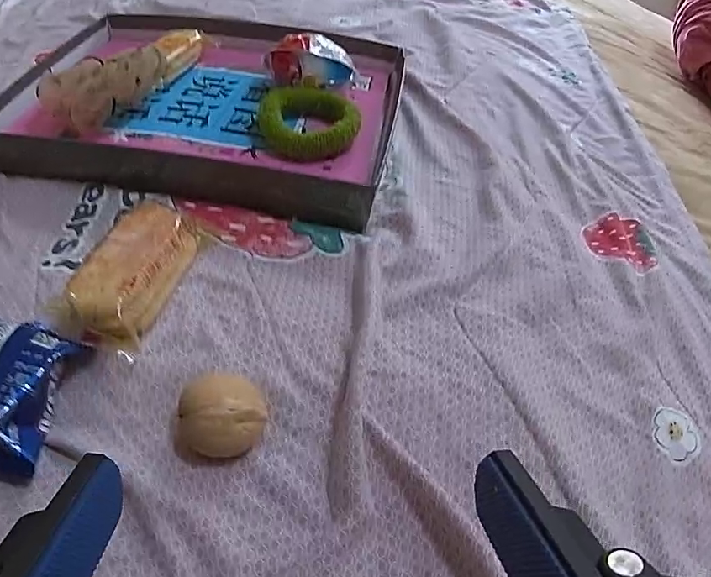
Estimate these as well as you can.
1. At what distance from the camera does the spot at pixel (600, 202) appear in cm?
Estimated at 37.2 centimetres.
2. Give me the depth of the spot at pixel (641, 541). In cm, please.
Close to 18.7 centimetres.
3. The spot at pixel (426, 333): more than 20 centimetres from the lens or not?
Yep.
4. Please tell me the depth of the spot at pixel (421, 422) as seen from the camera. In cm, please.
21.9 centimetres from the camera.
